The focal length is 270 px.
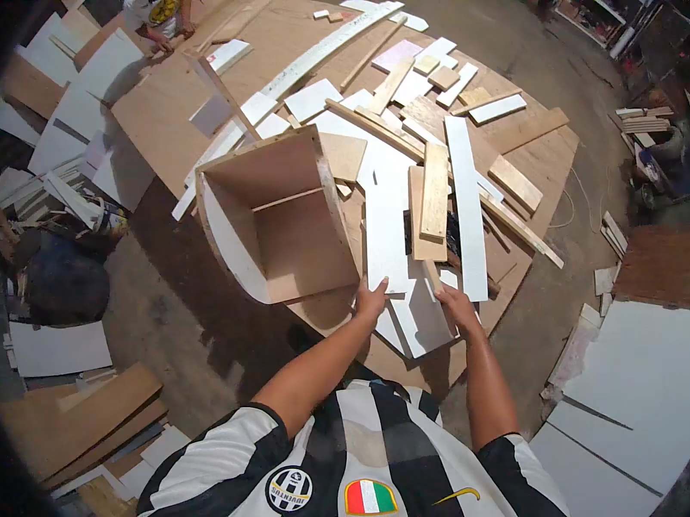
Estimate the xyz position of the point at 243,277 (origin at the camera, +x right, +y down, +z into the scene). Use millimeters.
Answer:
(-245, 46, 603)

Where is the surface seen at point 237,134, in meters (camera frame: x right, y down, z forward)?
(-0.381, -0.422, 0.793)

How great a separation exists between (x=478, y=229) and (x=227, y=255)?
0.65 meters

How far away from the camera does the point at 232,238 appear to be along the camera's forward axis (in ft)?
1.91

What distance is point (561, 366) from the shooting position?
1.16 meters

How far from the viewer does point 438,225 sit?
2.159 feet

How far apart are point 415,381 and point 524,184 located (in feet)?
2.30

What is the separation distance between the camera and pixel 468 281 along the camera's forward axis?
0.65 m

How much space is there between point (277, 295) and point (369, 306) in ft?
0.97

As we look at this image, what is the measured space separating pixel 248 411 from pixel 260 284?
442mm

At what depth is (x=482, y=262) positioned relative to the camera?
2.155ft

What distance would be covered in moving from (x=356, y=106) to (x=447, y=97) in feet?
1.07

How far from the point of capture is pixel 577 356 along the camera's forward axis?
110.6 centimetres

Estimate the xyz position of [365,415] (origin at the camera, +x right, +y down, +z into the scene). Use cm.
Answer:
(2.8, 26.0, 38.2)

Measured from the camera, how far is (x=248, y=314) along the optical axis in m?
1.52

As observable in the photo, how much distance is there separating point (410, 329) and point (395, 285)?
0.408ft

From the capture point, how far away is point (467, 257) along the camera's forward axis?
0.67 meters

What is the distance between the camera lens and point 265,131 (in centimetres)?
71.5
